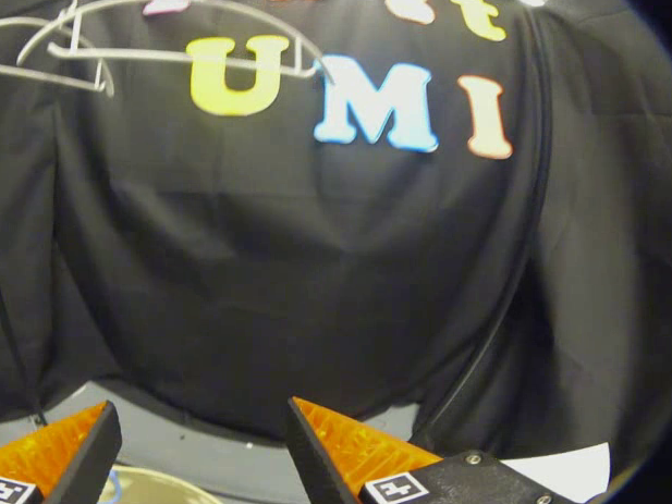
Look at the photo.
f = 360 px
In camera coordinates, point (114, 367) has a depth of 43 inches.
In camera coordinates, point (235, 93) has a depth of 37 inches.
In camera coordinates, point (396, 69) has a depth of 37 inches.
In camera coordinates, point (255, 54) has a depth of 37 inches.
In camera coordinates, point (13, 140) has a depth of 28 inches.
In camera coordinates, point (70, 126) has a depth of 35 inches.
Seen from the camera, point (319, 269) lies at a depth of 39 inches.
